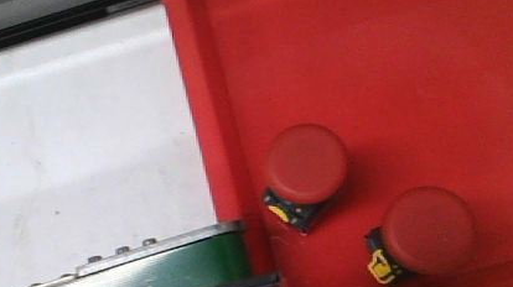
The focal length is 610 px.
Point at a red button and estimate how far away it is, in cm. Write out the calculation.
Location: (307, 158)
Edges: (267, 163), (347, 163)
Apparent size = 347 − 267 = 80 px
Actual size ≈ 3.5 cm
Depth = focal length × actual size / apparent size = 610 × 3.5 / 80 = 26.7 cm
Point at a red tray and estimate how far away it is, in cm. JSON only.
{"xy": [435, 41], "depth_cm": 35.5}
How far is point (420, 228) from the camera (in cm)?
25.8
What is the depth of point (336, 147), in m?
0.27
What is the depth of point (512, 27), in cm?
35.0
